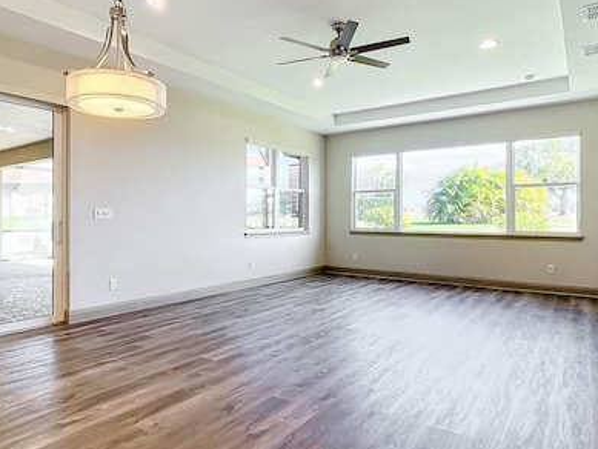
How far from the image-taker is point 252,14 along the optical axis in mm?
3836

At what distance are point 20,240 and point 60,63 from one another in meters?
1.99

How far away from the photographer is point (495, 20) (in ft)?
13.2

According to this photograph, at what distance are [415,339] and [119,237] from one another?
344cm

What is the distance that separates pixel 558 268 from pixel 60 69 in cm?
709

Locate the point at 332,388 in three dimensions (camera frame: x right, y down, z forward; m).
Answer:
(0.22, 1.10, 2.92)

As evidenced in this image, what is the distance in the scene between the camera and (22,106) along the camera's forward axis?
416 centimetres

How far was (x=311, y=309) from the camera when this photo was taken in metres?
5.30

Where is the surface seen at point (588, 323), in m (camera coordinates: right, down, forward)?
(3.10, 1.06, 4.76)

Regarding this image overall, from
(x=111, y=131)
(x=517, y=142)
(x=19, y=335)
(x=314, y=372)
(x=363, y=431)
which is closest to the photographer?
(x=363, y=431)

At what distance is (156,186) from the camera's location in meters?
5.34

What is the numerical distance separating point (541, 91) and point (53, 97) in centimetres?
614

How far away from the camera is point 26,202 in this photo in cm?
466

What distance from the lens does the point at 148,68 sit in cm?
468

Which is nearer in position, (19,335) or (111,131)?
(19,335)

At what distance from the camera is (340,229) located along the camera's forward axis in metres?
8.64

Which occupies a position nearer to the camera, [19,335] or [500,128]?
[19,335]

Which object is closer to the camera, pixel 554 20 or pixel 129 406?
pixel 129 406

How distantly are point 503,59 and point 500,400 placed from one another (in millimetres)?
3937

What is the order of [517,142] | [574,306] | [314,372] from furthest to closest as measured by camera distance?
[517,142], [574,306], [314,372]

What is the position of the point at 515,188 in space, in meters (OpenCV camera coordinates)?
(3.41, -0.58, 6.88)

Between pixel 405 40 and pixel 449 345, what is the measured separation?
8.98 ft

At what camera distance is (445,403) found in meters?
2.72
